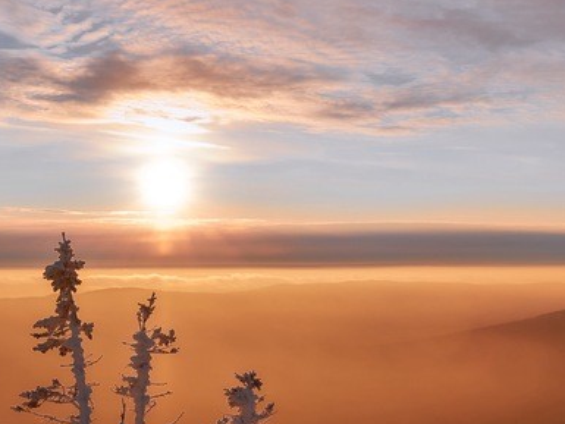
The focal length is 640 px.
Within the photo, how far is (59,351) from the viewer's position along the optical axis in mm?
17463

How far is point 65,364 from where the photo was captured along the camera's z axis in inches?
668

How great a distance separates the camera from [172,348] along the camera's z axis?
17650 mm

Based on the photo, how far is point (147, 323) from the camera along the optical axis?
1845 cm

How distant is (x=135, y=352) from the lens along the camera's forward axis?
17.8 m

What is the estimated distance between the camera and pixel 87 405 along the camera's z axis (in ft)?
56.7

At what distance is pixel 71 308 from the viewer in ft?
56.7
